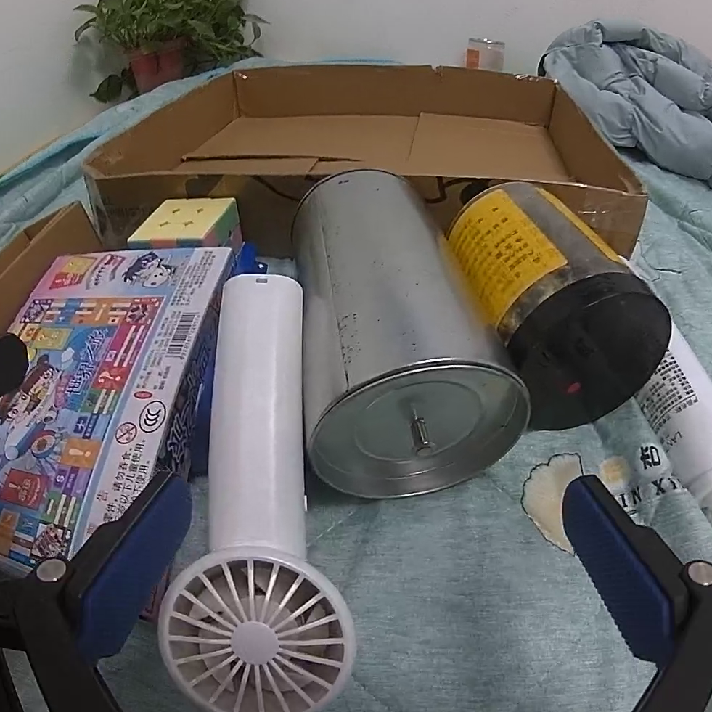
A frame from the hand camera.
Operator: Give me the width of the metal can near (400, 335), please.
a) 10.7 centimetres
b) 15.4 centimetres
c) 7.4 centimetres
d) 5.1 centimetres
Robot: c) 7.4 centimetres
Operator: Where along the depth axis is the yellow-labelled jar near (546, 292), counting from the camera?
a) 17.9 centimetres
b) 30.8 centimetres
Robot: a) 17.9 centimetres
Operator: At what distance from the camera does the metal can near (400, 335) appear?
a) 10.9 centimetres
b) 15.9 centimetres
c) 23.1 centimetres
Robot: b) 15.9 centimetres
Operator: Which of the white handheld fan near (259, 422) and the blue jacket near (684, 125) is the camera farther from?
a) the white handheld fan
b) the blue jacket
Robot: b) the blue jacket
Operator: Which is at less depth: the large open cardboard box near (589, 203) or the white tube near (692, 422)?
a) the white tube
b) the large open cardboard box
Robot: a) the white tube
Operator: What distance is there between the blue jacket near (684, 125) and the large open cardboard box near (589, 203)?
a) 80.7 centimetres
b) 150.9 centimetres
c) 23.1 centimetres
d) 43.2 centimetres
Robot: d) 43.2 centimetres
